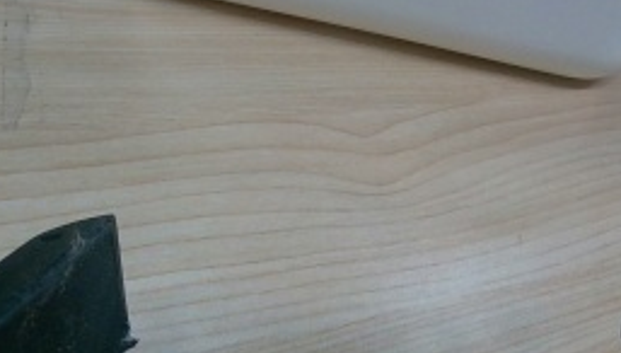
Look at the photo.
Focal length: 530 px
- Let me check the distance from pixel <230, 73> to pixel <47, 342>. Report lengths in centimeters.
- About 15.9 cm.
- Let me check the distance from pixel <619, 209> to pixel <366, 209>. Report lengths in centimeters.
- About 10.0 cm.
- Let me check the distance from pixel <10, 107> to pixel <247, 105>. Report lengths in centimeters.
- About 8.0 cm.
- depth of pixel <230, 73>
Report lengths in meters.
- About 0.214 m.
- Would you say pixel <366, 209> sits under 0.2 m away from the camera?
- Yes.
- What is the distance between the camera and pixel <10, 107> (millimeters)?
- About 182 mm.
